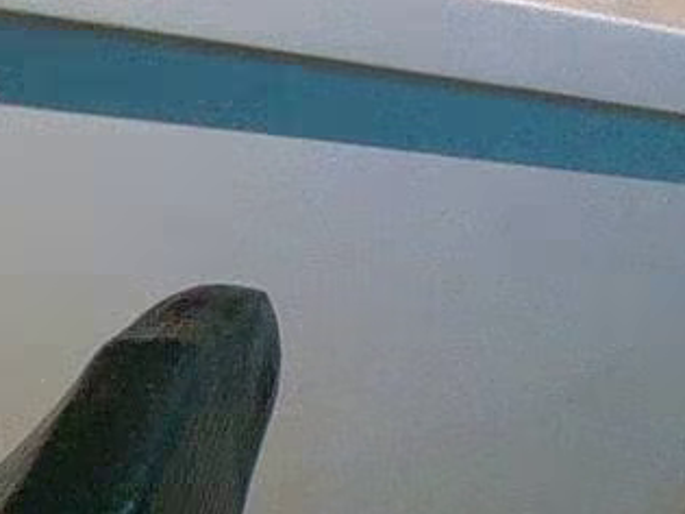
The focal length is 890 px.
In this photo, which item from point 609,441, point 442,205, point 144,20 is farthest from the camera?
point 609,441

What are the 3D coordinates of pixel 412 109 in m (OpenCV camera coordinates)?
(0.030, -0.063, 0.376)

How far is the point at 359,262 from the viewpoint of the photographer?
414mm

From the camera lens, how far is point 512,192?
39.9 cm

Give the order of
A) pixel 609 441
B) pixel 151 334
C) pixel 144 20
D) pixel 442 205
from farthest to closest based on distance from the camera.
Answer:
1. pixel 609 441
2. pixel 442 205
3. pixel 144 20
4. pixel 151 334

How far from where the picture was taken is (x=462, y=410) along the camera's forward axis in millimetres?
466

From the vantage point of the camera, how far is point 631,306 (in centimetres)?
43.7

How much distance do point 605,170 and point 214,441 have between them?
346mm

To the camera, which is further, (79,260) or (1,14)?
(79,260)

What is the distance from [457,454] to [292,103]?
0.221 meters

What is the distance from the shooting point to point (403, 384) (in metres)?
0.454

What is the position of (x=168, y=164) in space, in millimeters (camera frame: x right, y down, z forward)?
(-72, -39, 383)

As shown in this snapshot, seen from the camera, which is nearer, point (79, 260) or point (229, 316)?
point (229, 316)

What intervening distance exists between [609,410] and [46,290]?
29.1 centimetres

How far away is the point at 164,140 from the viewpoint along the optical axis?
1.238 feet

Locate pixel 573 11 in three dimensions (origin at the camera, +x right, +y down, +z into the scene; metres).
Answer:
(0.092, -0.098, 0.345)

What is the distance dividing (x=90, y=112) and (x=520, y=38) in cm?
17.6

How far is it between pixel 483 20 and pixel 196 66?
0.380 feet

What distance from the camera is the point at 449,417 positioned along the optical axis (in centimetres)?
46.8

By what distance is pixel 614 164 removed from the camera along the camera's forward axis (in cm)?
39.4

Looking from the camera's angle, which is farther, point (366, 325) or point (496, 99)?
point (366, 325)

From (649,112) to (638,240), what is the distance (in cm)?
6.7

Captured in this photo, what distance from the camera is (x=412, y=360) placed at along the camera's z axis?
446mm
